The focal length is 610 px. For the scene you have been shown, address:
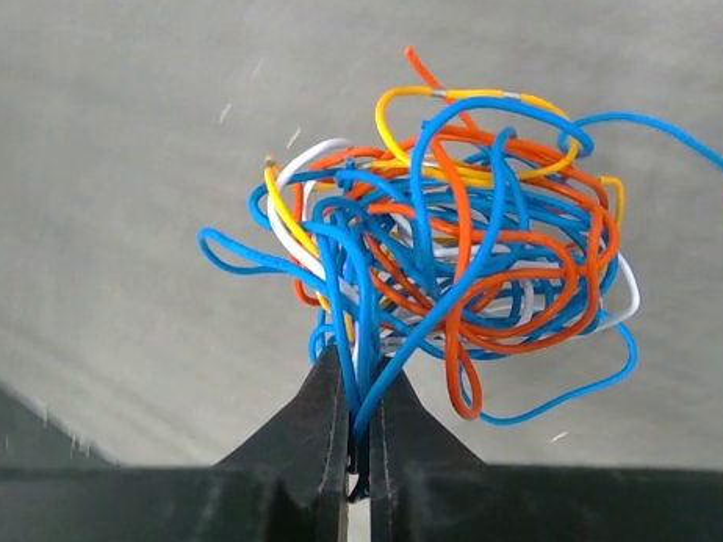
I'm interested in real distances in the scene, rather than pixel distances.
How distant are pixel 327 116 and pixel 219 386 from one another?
0.397 feet

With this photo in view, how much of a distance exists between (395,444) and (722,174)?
0.457 ft

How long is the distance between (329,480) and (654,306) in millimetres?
137

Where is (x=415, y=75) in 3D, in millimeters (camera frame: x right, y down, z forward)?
(19, -67, 213)

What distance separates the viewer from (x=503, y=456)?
20.8 centimetres

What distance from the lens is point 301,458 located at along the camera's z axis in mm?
84

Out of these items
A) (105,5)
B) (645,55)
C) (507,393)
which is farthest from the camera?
(105,5)

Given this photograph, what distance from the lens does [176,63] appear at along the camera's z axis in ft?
0.851

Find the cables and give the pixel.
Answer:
[457, 257]

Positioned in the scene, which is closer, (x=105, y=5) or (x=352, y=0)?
(x=352, y=0)

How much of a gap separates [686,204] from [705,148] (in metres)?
0.016

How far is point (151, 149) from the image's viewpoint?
269 millimetres

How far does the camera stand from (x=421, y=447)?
8.8 centimetres

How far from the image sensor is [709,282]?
6.93 inches

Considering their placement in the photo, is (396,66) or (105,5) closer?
(396,66)

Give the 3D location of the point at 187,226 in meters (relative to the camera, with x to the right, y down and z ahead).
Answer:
(-0.074, -0.019, 0.263)

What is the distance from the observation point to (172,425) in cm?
27.5

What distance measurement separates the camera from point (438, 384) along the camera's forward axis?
0.709ft
